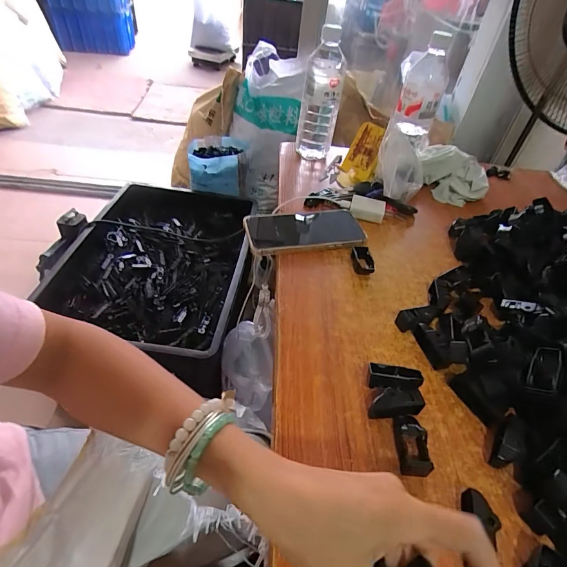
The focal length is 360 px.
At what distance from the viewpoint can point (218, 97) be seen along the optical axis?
1.25 m

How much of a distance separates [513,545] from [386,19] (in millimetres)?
2748

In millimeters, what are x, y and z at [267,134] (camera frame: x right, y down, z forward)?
(-53, -502, 1212)

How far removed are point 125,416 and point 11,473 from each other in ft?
0.59

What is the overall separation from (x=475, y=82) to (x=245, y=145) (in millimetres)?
1024

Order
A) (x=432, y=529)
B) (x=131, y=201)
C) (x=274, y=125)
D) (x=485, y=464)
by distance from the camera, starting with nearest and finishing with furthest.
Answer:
(x=432, y=529), (x=485, y=464), (x=131, y=201), (x=274, y=125)

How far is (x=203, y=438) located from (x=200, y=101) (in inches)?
54.17

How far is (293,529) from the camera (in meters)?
0.19

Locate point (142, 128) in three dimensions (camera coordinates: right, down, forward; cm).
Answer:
(-90.5, -99.2, 230.5)

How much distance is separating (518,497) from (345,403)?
0.15 metres

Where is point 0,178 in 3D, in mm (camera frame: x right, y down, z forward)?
(-1228, -458, 1565)

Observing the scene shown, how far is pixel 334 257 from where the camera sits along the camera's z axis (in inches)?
19.53

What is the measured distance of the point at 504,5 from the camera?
1242 mm

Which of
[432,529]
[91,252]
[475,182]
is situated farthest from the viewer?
[91,252]

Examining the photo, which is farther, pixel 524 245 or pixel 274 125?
pixel 274 125

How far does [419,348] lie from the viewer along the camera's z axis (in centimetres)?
39.3

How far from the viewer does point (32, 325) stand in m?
0.25

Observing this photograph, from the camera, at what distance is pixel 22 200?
5.062ft

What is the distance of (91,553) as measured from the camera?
296 millimetres

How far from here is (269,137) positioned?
47.65 inches

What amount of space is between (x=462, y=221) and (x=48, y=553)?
0.61 meters

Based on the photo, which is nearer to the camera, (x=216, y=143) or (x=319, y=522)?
(x=319, y=522)

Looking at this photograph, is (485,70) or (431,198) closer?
(431,198)
